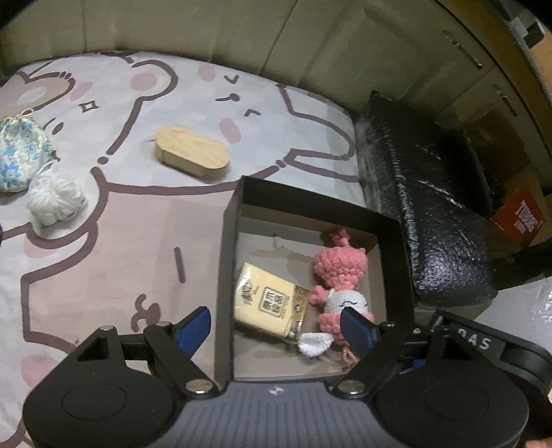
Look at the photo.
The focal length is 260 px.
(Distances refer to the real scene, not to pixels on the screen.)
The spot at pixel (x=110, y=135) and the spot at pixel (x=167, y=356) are 30.2 cm apart.
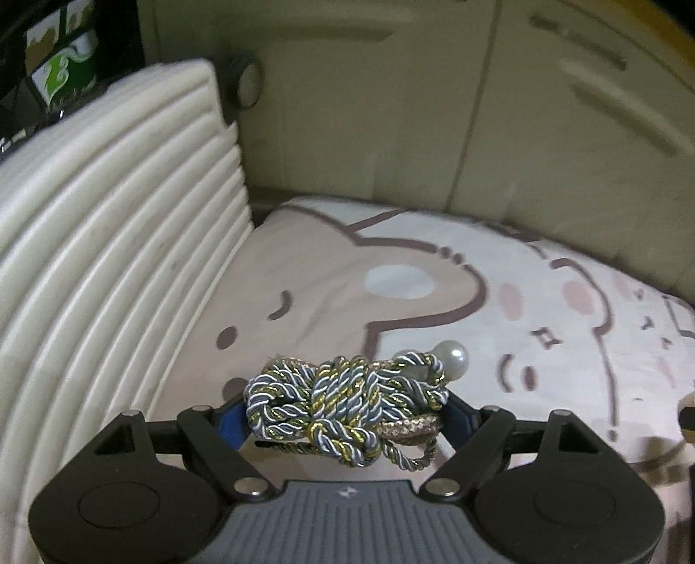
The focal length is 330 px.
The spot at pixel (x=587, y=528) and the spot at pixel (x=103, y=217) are 23.0 cm apart.
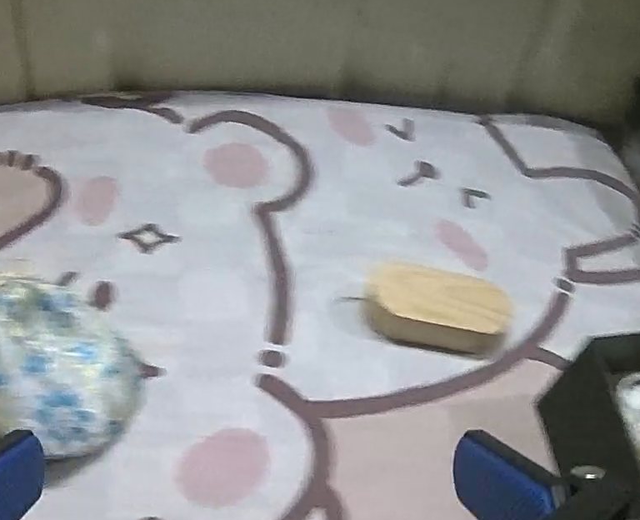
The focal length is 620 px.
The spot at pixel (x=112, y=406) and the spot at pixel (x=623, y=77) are 52.9 cm apart.
